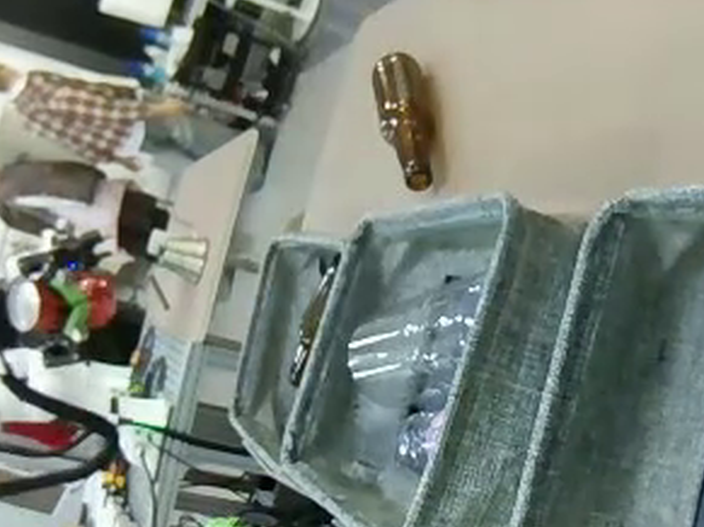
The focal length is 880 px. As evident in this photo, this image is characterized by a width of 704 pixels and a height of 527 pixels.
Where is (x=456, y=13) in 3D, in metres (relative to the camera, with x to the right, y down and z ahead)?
(0.106, -0.267, 0.902)

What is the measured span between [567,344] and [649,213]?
0.07 meters

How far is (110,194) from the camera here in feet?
16.89

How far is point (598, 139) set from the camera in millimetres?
594

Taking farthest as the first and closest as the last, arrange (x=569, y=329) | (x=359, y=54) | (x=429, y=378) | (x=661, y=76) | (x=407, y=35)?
(x=359, y=54)
(x=407, y=35)
(x=429, y=378)
(x=661, y=76)
(x=569, y=329)

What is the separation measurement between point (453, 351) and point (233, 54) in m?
4.68

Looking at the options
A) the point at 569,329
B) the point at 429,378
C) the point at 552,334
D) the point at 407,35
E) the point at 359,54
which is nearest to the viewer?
the point at 569,329

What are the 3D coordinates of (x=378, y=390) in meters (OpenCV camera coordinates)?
(0.022, 0.109, 0.747)

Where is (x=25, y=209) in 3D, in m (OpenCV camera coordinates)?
(-2.002, -0.337, 5.114)

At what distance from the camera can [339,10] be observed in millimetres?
4756

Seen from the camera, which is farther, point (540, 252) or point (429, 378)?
point (429, 378)

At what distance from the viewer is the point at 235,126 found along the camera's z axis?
518.9 centimetres

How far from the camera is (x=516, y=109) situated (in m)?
0.72

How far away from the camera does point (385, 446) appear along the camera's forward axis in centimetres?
73.1

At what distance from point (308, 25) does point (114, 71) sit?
132.4 centimetres

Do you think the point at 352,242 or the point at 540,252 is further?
the point at 352,242

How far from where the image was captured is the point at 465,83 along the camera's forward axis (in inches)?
32.52

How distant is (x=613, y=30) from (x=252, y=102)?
4702 mm

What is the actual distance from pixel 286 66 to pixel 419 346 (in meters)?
4.67

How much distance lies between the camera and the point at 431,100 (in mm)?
888

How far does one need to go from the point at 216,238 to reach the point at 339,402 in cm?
187.2

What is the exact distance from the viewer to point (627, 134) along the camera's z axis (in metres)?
0.56
